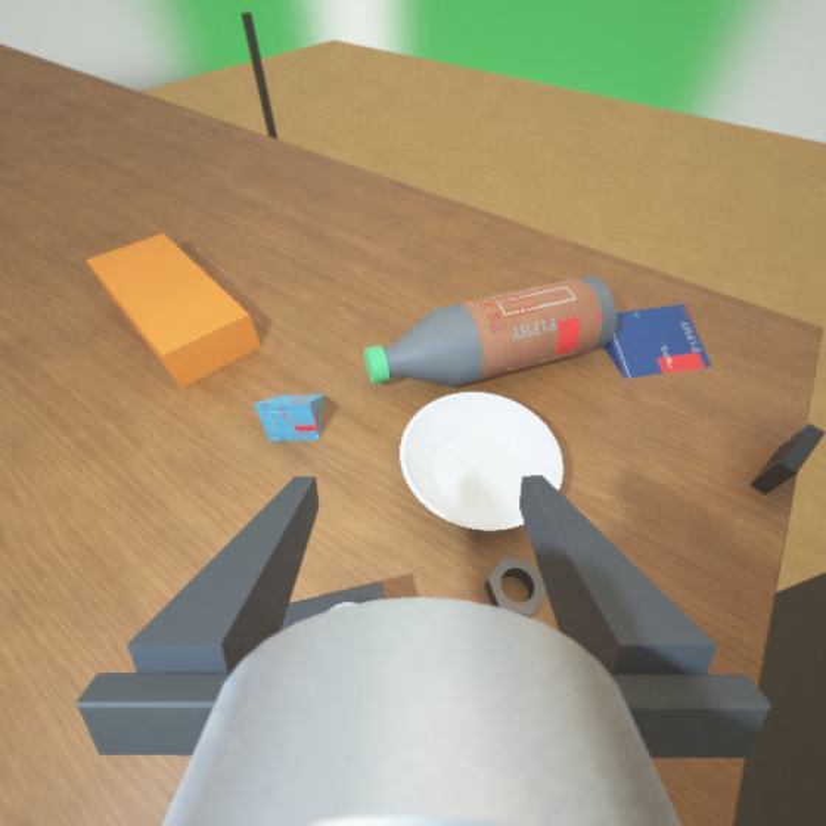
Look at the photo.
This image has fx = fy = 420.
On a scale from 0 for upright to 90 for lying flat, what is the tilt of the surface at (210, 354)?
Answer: 0°
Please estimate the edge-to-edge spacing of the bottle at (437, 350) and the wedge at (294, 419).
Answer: 4.4 cm
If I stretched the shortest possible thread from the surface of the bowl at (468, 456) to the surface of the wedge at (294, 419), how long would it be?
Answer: 7.1 cm
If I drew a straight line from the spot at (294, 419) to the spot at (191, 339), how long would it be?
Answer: 12.3 cm
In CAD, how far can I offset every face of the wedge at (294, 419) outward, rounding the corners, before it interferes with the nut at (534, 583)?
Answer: 16.9 cm
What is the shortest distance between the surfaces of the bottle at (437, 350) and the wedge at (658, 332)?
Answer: 1.7 cm
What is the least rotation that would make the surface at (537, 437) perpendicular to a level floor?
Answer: 40°
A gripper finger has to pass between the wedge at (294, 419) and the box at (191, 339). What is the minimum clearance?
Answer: 6.6 cm
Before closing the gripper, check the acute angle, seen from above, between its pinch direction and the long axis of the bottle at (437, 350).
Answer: 20°
